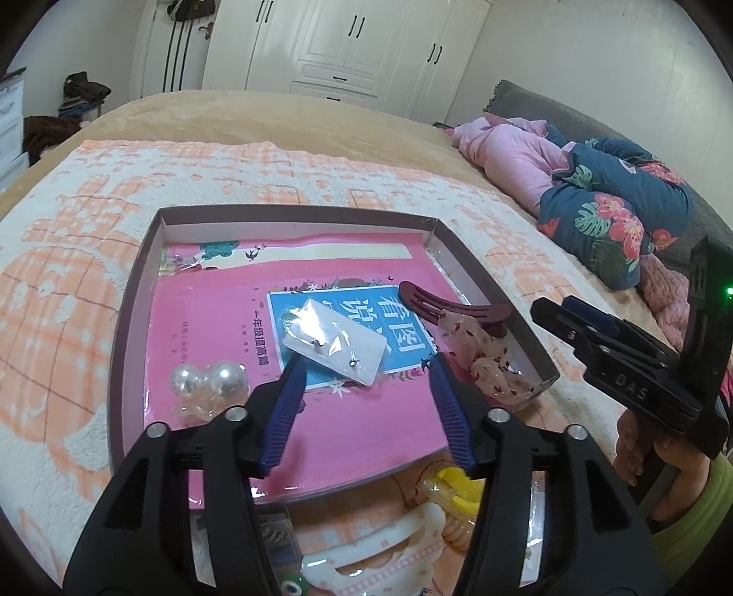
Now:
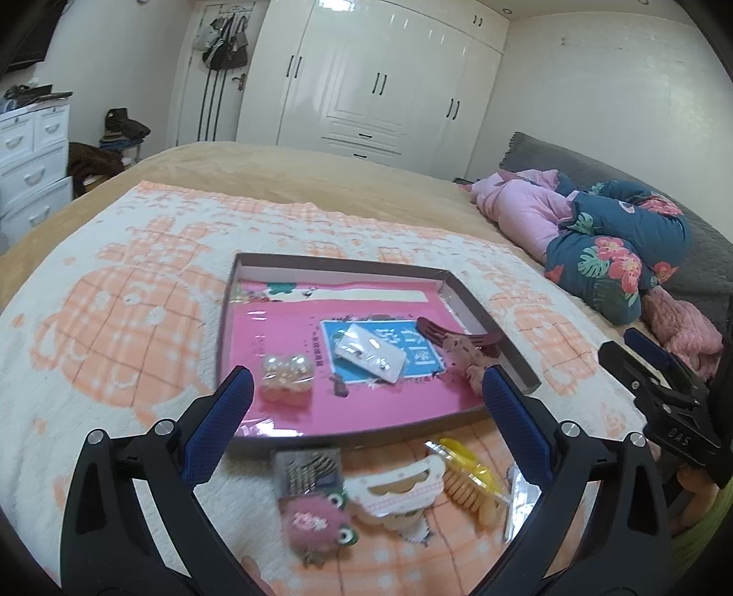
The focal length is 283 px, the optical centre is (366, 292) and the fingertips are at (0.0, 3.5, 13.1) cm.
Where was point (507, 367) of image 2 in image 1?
[516, 351]
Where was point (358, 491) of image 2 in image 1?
[323, 574]
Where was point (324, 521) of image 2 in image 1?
out of view
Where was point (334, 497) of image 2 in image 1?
[290, 584]
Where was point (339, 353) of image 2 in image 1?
[290, 345]
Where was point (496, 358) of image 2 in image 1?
[502, 338]
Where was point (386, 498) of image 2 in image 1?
[364, 576]
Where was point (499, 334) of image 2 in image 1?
[506, 306]
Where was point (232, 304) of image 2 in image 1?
[153, 279]
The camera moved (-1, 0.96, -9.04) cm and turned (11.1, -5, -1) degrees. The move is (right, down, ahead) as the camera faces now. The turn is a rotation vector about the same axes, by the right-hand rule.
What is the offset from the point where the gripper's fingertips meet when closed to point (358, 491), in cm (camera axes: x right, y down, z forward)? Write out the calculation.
In image 1: (323, 574)
Lens distortion: too large to triangulate
Depth by eye ~ 13.9 cm
Right of the camera ~ -0.5 cm
Down from the camera ~ 12.0 cm
Offset = (right, down, depth) - fingertips = (-0.5, 12.0, 13.9) - (0.0, 3.5, 13.1) = (-0.5, 8.5, 0.8) cm
Between the fingers? no
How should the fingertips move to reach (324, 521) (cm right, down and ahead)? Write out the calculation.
In image 1: out of view, so can't triangulate
Depth by eye ~ 11.4 cm
Right of the camera ~ -2.3 cm
Down from the camera ~ 12.4 cm
Offset = (right, down, depth) - fingertips = (-2.3, 12.4, 11.4) - (0.0, 3.5, 13.1) = (-2.3, 8.9, -1.7) cm
Between the fingers? no
